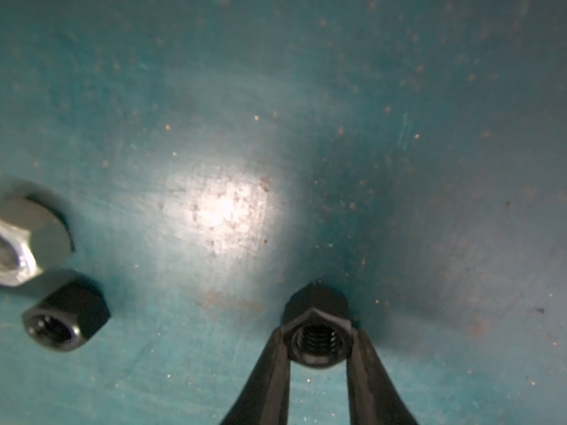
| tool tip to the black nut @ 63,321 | 4 inches |
